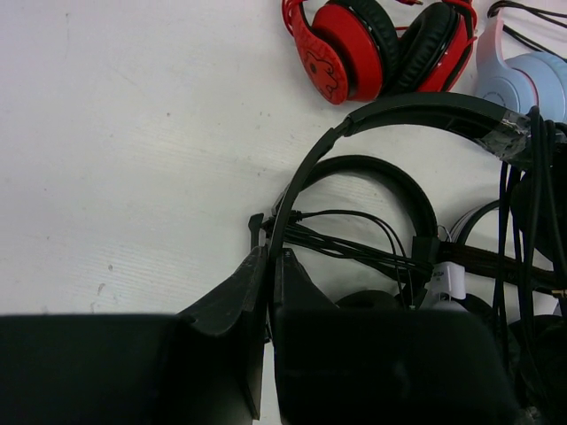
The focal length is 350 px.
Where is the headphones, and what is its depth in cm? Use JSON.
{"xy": [355, 59], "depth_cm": 26.5}
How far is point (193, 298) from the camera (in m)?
0.33
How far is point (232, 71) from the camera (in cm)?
32.9
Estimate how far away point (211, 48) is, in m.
0.33
